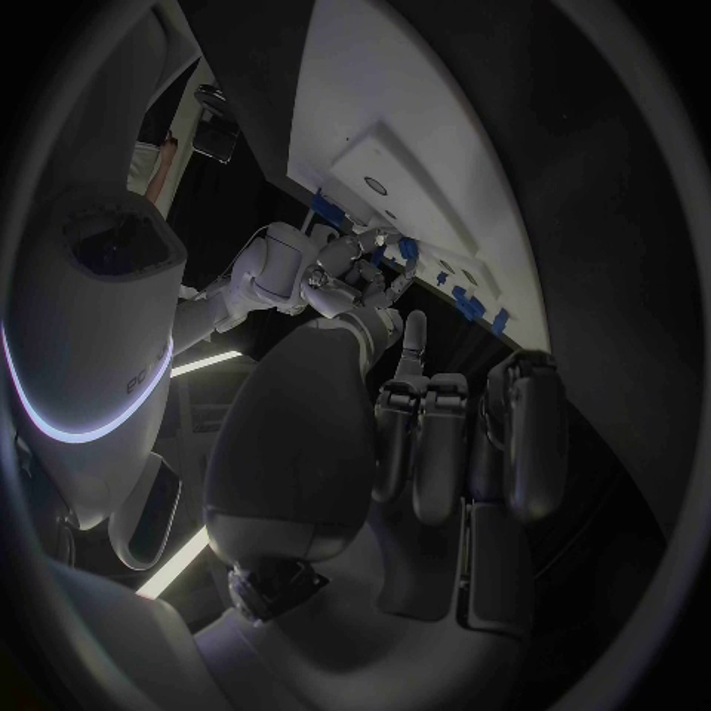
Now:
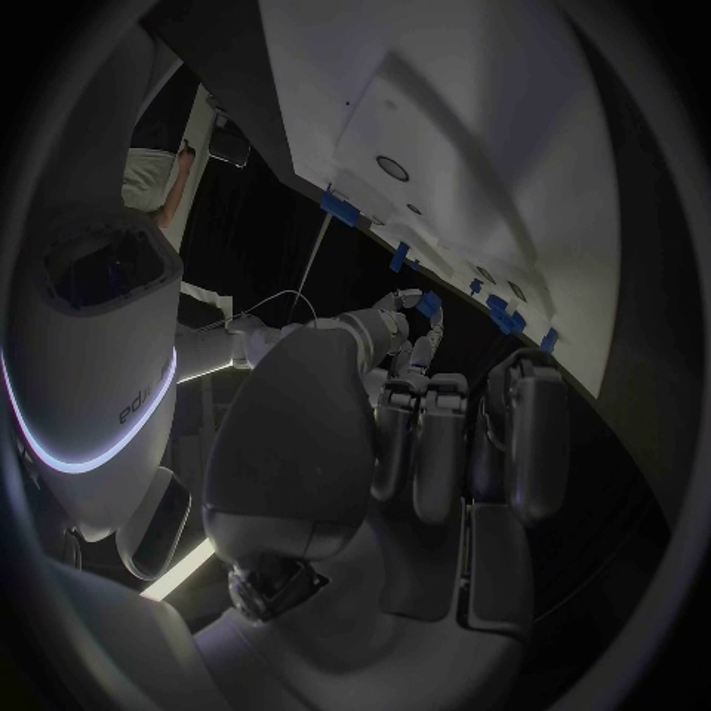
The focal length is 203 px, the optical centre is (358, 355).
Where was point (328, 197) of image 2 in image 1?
[317, 200]
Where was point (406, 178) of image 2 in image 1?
[385, 193]
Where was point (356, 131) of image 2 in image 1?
[352, 159]
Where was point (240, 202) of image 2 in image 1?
[222, 197]
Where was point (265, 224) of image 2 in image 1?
[247, 220]
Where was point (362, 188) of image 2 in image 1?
[348, 195]
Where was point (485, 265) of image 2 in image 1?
[444, 258]
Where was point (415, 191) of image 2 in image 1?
[392, 203]
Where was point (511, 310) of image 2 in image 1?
[469, 295]
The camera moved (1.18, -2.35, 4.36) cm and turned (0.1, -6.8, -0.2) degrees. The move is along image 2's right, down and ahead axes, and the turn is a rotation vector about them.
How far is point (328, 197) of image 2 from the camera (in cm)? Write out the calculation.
Same point in image 1: (317, 200)
Lens distortion: too large to triangulate
Depth ≈ 25.2 cm
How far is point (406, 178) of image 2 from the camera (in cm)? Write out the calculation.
Same point in image 1: (385, 193)
Lens distortion: too large to triangulate
Depth ≈ 10.0 cm
